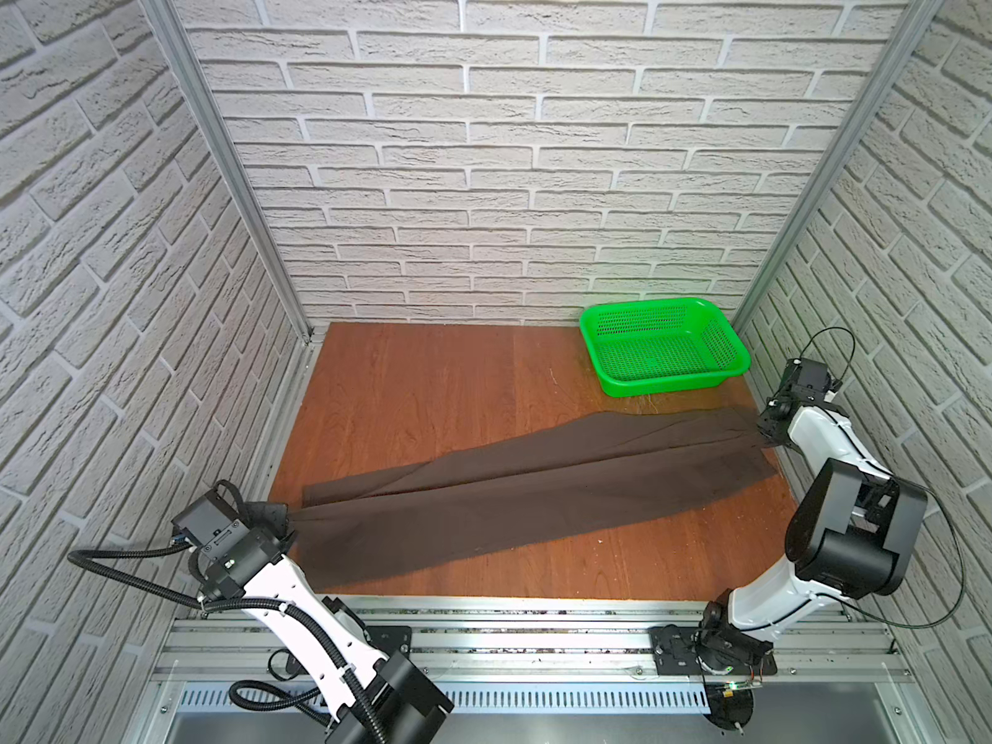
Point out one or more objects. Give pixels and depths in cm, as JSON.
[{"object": "green plastic basket", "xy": [633, 347], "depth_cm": 121.6}]
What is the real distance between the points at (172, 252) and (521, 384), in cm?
74.8
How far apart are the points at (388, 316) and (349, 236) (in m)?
0.253
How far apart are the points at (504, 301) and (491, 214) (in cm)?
25.8
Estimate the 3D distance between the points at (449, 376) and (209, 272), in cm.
55.1
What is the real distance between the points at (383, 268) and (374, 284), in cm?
5.8
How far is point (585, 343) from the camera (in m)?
1.103
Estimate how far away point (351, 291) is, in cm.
118.7
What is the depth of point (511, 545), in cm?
86.9
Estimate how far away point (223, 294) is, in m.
0.906
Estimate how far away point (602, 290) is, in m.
1.204
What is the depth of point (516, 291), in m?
1.194
